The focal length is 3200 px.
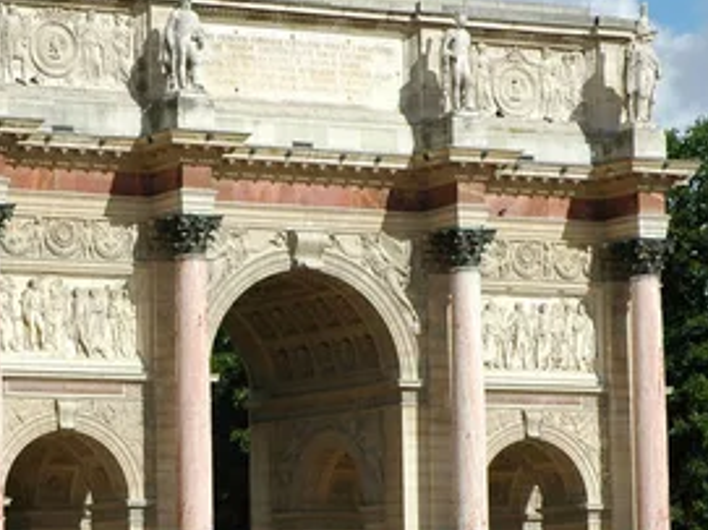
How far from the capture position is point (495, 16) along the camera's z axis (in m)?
60.6

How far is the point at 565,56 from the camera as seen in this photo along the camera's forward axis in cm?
6157

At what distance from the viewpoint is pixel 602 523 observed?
61.0 meters

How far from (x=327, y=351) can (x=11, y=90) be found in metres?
9.49

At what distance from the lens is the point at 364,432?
59.9m

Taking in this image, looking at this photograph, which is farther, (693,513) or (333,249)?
(693,513)

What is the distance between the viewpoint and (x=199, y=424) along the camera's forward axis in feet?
182

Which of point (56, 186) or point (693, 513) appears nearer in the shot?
point (56, 186)

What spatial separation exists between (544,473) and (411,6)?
9498mm

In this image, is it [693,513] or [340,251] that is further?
[693,513]

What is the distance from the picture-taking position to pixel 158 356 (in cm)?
5607

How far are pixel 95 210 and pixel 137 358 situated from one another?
2.72 m

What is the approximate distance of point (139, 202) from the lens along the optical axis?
5615 cm

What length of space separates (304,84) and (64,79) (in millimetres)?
4944

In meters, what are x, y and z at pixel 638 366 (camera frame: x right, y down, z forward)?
(5.37, 1.92, 60.57)

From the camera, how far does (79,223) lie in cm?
5555

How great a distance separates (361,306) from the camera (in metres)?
59.0

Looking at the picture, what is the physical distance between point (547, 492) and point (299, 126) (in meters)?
9.26

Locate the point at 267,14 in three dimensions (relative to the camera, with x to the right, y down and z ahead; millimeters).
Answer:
(-1556, -4528, 57772)

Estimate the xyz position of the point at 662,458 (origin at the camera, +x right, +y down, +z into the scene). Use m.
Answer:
(5.79, 3.63, 60.36)

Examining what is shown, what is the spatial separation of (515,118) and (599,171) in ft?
6.20
